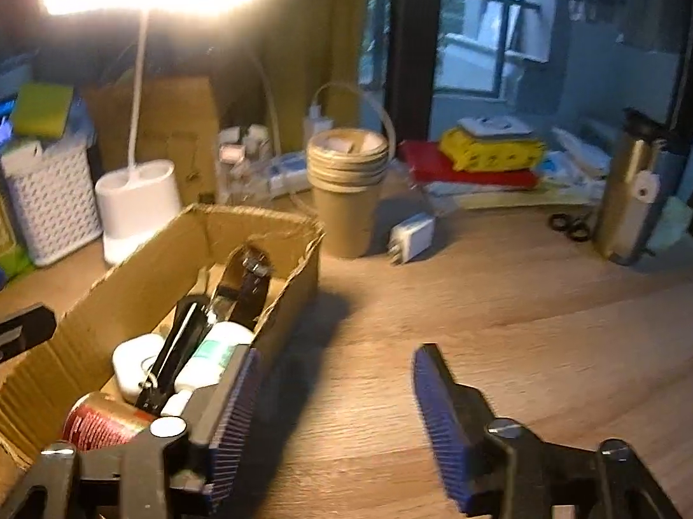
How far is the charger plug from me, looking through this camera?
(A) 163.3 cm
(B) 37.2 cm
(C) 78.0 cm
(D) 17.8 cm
(B)
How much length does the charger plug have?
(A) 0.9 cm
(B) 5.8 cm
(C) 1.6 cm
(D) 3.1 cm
(B)
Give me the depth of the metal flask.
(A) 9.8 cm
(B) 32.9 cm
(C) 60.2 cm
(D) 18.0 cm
(B)
